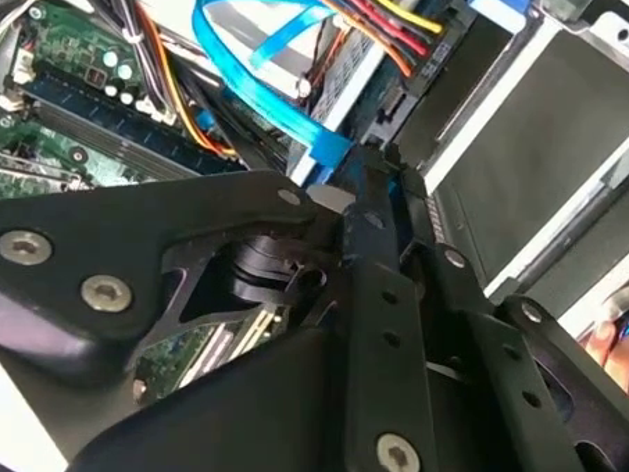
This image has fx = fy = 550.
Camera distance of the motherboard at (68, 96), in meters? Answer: roughly 0.302 m
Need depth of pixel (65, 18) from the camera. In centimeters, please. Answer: roughly 30.0 cm
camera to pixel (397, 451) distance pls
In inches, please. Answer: roughly 2.5 in
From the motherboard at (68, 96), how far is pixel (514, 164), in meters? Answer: roughly 0.238 m
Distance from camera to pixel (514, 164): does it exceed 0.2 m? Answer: yes
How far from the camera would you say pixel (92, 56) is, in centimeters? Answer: roughly 30.8 cm
